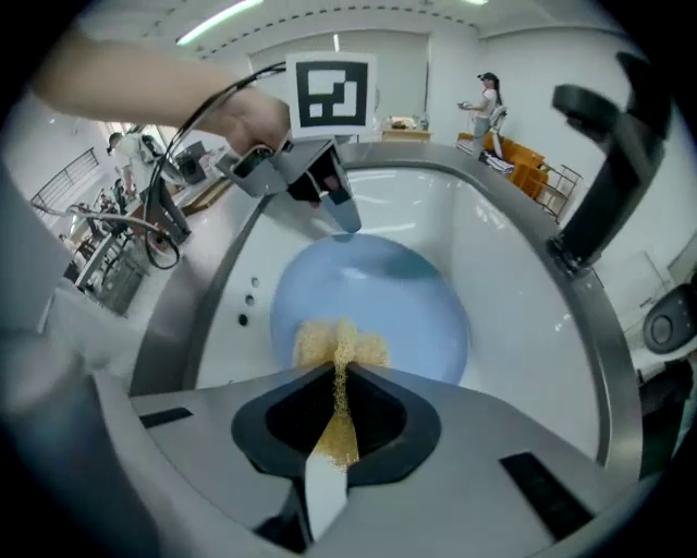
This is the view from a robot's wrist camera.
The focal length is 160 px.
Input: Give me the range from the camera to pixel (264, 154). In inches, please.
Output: about 4 inches
